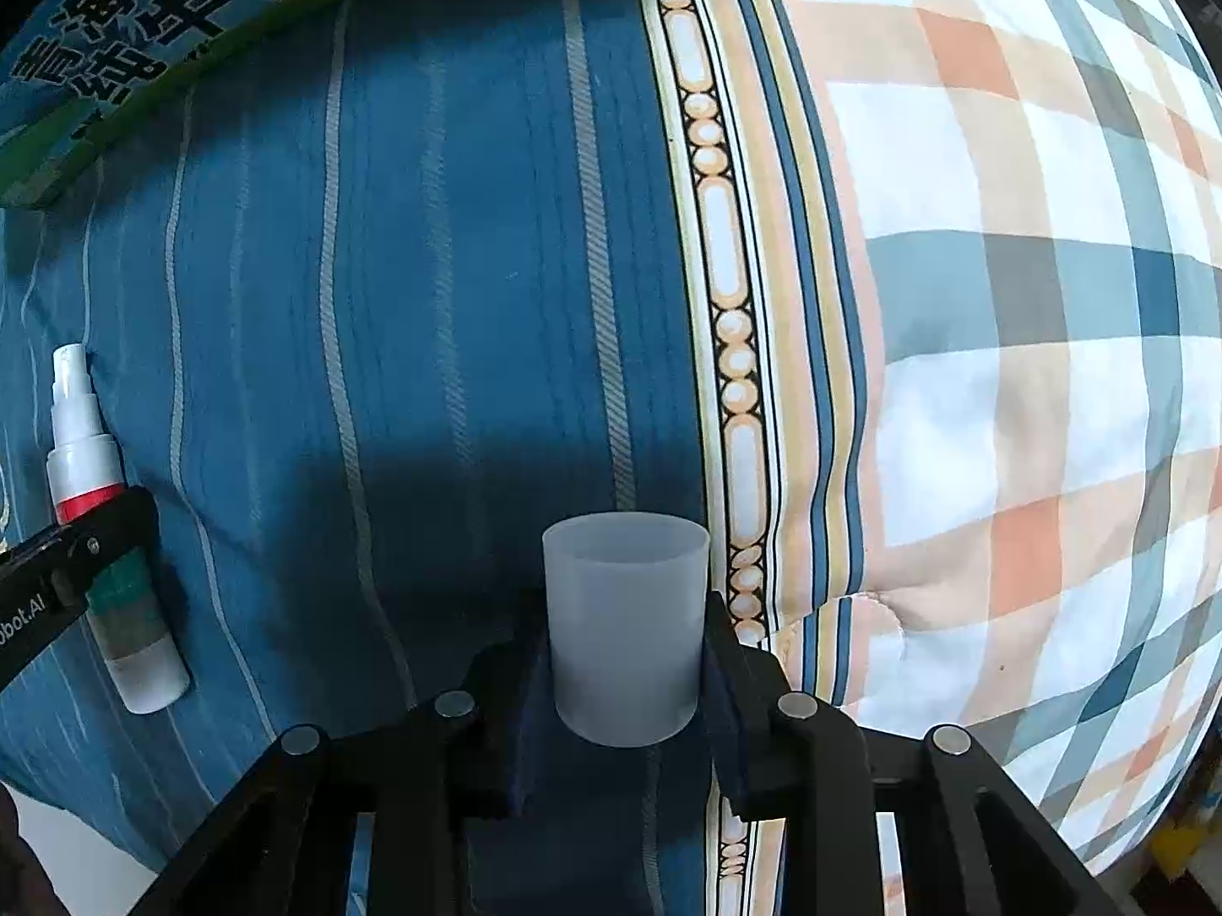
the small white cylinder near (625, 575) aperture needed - 1.1 inches
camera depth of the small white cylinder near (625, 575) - 3.3 inches
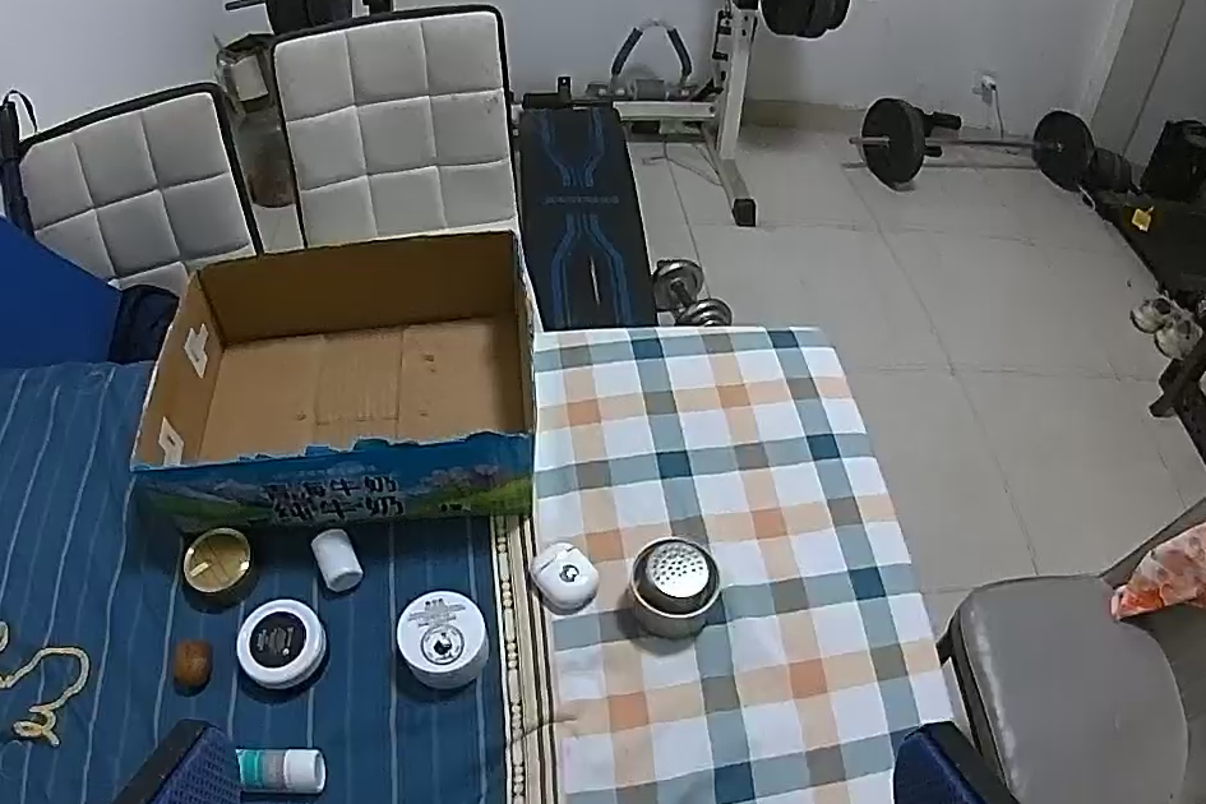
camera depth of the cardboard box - 29.0 inches
